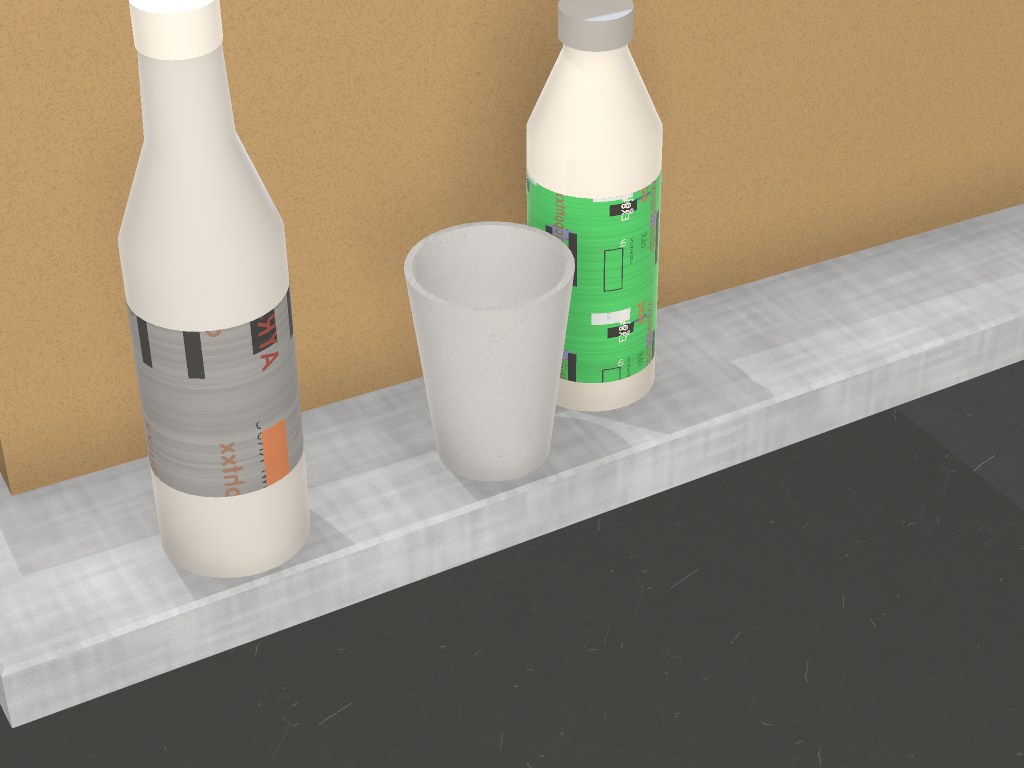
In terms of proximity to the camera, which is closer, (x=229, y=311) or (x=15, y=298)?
(x=229, y=311)

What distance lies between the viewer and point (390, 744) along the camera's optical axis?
1.812 metres

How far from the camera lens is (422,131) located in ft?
2.723

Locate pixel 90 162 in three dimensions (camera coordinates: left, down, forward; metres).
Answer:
(0.161, -0.084, 0.769)

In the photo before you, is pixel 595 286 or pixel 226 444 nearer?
pixel 226 444

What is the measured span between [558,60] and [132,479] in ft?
0.808

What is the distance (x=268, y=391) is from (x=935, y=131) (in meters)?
0.384

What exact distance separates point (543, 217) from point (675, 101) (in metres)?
0.096

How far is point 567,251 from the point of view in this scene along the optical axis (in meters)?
0.810

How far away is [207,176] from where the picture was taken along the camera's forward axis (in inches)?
27.54

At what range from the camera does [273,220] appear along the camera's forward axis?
28.52 inches

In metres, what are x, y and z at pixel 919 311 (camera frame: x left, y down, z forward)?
(-0.189, -0.034, 0.936)

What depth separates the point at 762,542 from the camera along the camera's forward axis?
6.687ft

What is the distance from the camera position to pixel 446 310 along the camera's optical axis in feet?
2.558

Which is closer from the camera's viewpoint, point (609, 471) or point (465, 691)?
point (609, 471)

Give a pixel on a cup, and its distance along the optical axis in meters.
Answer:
[491,348], 0.787 meters

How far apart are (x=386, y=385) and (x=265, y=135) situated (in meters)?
0.142

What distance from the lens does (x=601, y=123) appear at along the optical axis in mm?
801
